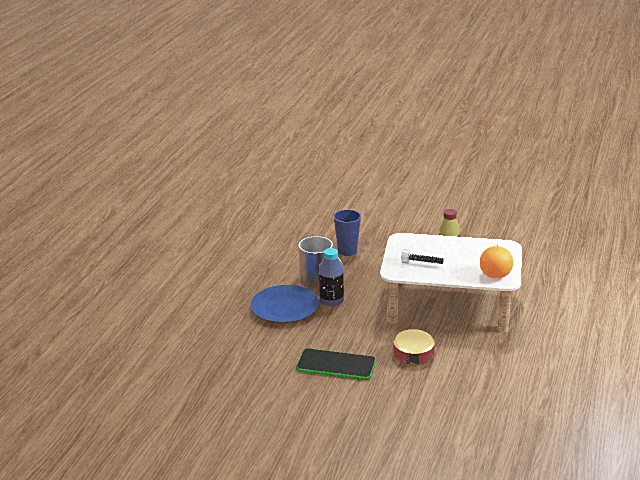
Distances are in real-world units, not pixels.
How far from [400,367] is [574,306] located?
453mm

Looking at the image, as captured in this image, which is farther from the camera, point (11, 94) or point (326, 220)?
point (11, 94)

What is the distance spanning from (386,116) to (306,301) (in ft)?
3.59

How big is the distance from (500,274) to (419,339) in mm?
217

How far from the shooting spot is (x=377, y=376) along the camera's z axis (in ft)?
7.00

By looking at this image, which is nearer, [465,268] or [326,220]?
[465,268]

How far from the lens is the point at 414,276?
2.24 metres

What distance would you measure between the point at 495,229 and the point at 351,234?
1.278 feet

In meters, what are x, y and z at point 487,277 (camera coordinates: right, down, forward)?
(0.354, 0.079, 2.233)

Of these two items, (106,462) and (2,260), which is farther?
(2,260)

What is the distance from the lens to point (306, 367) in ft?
7.06

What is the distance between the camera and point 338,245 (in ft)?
8.37

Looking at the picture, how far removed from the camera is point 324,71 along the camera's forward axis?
11.982 feet

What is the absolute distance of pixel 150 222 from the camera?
8.930 ft

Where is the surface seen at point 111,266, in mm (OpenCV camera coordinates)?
(-499, 63, 2533)

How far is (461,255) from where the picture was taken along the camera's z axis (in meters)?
2.31

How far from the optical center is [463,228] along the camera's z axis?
2661 mm

